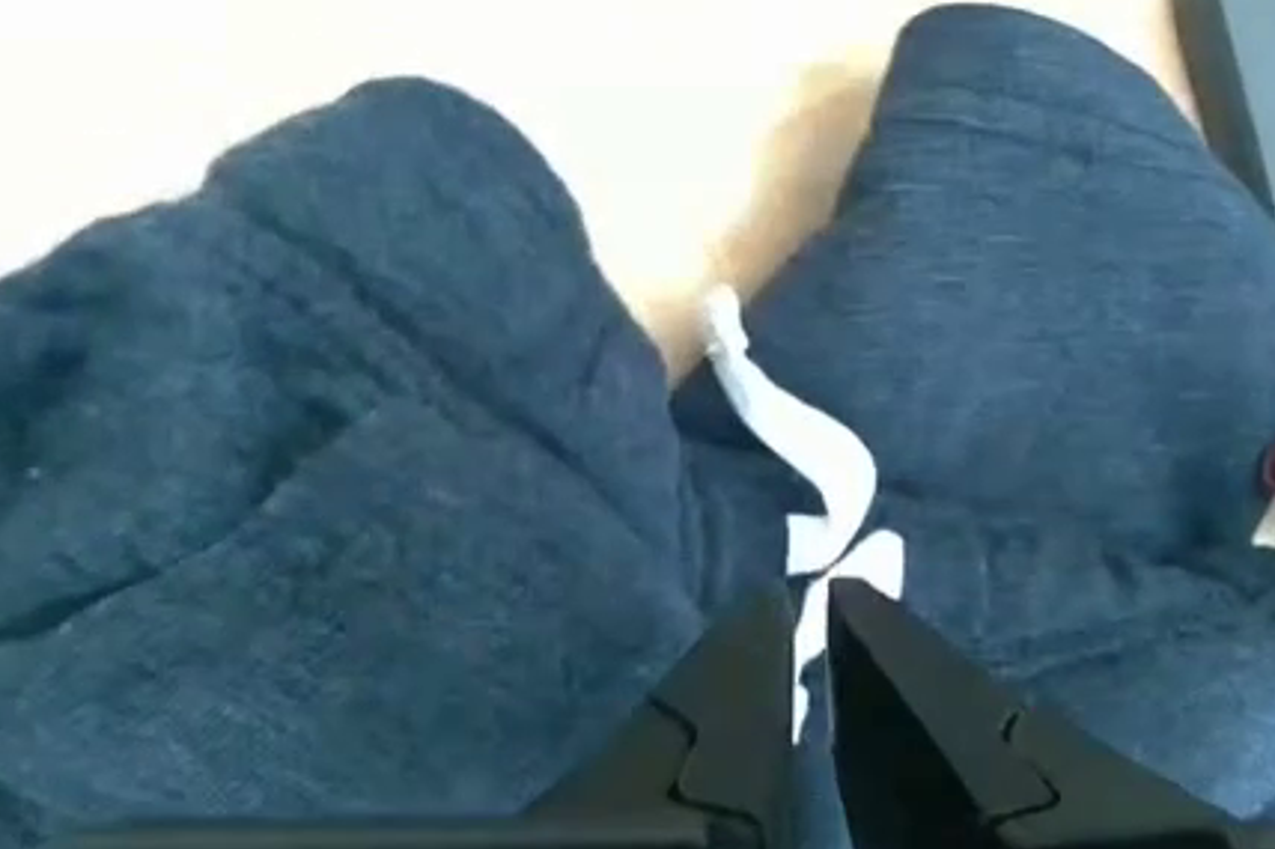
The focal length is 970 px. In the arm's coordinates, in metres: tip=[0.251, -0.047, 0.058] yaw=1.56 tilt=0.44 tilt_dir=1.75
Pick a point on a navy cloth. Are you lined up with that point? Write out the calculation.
Navy cloth: at (287, 493)
Going straight down, the gripper lands at: (702, 533)
Offset right in the image: about -0.051 m
Offset up in the image: about 0.020 m
Image right, in the arm's axes = (cos(yaw), sin(yaw)) = (cos(1.56), sin(1.56)) = (0.011, 1.000)
Image up, in the arm's axes = (-sin(yaw), cos(yaw)) = (-1.000, 0.011)
Move = offset right * image right + offset up * image up = -0.051 * (0.011, 1.000) + 0.020 * (-1.000, 0.011) = (-0.021, -0.051) m
Target = tip + move = (0.251, -0.047) + (-0.021, -0.051) = (0.230, -0.098) m
Distance to move = sqrt((-0.021)^2 + (-0.051)^2) = 0.055 m
Lined up (within 0.02 m)? 0.055 >= 0.02, so no
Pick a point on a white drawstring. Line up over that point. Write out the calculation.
White drawstring: at (826, 457)
Going straight down, the gripper lands at: (702, 533)
Offset right in the image: about 0.025 m
Offset up in the image: about 0.005 m
Image right, in the arm's axes = (cos(yaw), sin(yaw)) = (cos(1.56), sin(1.56)) = (0.011, 1.000)
Image up, in the arm's axes = (-sin(yaw), cos(yaw)) = (-1.000, 0.011)
Move = offset right * image right + offset up * image up = 0.025 * (0.011, 1.000) + 0.005 * (-1.000, 0.011) = (-0.005, 0.025) m
Target = tip + move = (0.251, -0.047) + (-0.005, 0.025) = (0.246, -0.022) m
Distance to move = sqrt((-0.005)^2 + 0.025^2) = 0.025 m
Already lined up (within 0.02 m)? 0.025 >= 0.02, so no
